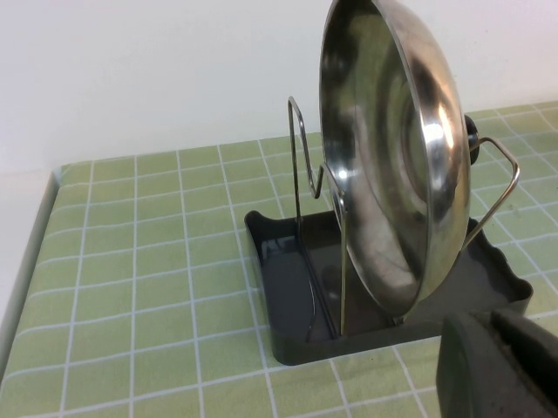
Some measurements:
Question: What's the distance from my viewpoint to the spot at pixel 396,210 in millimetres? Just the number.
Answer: 400

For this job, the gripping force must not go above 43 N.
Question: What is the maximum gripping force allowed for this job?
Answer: The maximum gripping force allowed is 43 N.

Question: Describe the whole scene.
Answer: A shiny, round metal piece that looks like a pan lid stands upright in a dark rack with wire supports. The rack sits on a surface of pale green tiles with light grout, in front of a plain white wall. A dark, blurry shape shows at the bottom right corner.

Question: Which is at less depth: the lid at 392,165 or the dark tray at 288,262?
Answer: lid

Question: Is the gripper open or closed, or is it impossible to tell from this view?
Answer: Impossible to tell

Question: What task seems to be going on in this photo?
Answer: A round metal lid seems to be getting placed in or taken out of a rack.

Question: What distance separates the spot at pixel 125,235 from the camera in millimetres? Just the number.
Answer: 493

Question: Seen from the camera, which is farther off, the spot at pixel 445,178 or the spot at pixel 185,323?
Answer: spot at pixel 185,323

